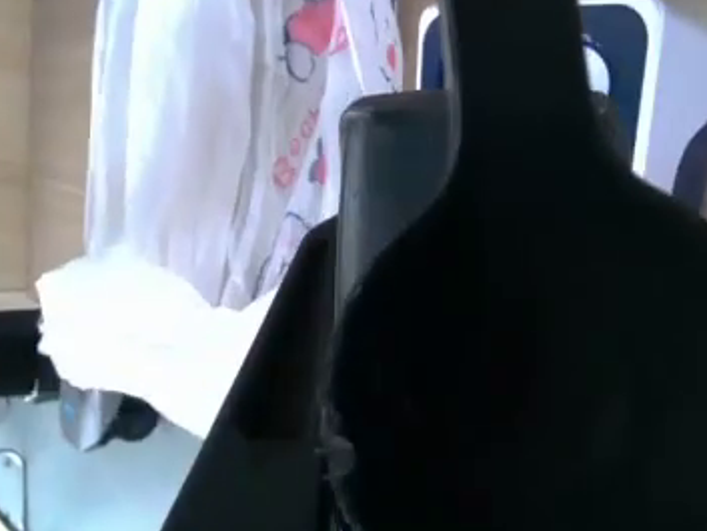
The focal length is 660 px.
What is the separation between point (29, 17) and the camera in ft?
2.205

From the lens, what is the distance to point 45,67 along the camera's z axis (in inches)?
26.18

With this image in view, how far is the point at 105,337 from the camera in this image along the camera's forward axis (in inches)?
13.30

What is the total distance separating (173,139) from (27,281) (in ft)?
1.290

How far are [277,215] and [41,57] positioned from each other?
16.34 inches

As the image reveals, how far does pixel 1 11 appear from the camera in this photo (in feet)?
2.137

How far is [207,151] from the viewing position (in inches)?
16.10

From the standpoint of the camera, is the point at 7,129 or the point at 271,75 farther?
the point at 7,129

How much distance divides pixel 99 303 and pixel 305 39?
187 millimetres

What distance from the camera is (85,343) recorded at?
34.3 cm

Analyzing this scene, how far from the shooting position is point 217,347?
322 mm

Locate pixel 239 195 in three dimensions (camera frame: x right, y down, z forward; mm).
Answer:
(-72, -45, 423)

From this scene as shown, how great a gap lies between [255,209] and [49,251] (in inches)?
12.54

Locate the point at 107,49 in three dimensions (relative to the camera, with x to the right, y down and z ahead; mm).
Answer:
(-142, -125, 387)

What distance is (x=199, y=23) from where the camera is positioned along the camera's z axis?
382 mm

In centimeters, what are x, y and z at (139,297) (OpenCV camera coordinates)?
(-10.7, 1.6, 33.4)

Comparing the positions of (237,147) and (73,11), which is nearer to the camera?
(237,147)

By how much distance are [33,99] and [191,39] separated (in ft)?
1.244

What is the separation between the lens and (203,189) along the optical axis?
16.31 inches

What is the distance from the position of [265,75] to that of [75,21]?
1.030 feet
